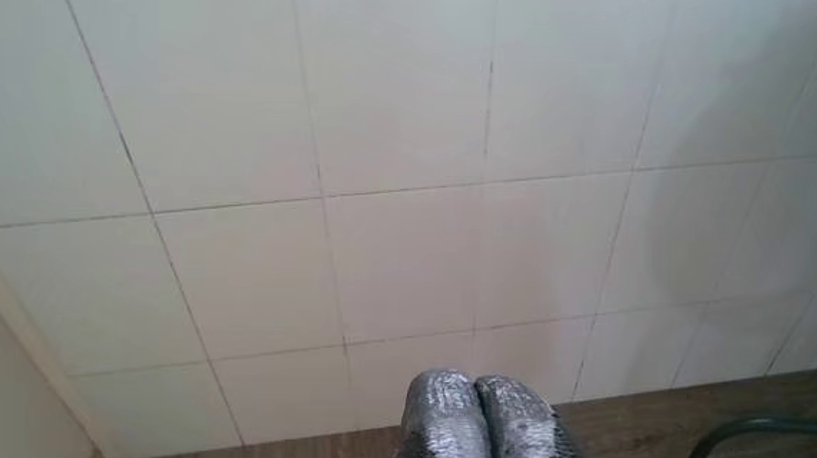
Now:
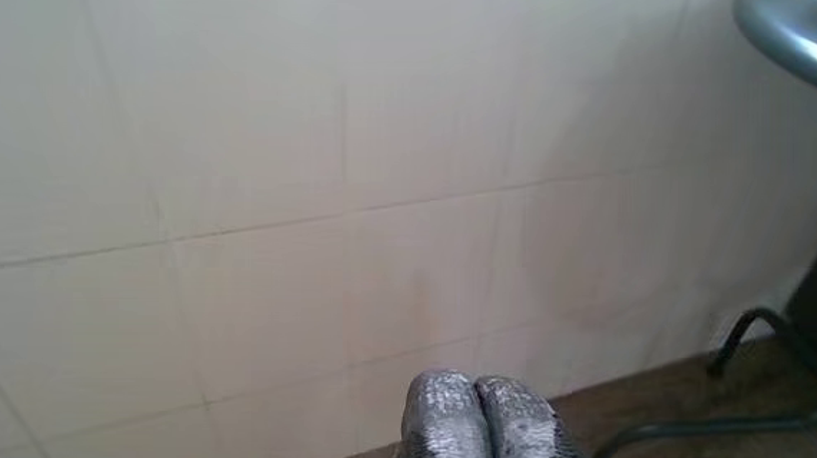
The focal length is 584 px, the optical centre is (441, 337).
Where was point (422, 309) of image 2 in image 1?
[543, 282]
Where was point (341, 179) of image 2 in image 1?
[482, 152]
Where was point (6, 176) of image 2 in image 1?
[217, 133]
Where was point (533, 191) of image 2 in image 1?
[664, 175]
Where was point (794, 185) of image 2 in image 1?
out of view
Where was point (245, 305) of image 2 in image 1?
[386, 260]
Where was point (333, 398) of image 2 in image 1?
[452, 358]
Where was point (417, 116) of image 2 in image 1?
[557, 97]
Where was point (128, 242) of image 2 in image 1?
[299, 194]
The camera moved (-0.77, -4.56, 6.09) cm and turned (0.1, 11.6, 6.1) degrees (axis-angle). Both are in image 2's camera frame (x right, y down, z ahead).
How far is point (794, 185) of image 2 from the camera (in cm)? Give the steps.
Same point in image 1: out of view, so can't triangulate
Depth ≈ 91.1 cm
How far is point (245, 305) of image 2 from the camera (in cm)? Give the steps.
Same point in image 1: (386, 260)
Lens distortion: small
With the camera's turn undone = (386, 260) rotated by (-0.1, -11.6, -6.1) degrees = (255, 271)
Shift in y = 271 - 305 = -34 px
Pixels from centre = 271 - 337 = -66 px
Depth = (focal length · move down - pixels from centre · move ahead) / shift = (584 · (-4.56) - (-66) · 6.09) / (-34) = (-2663.04 - (-401.94)) / (-34) = -2261.1 / (-34) = 66.5 cm
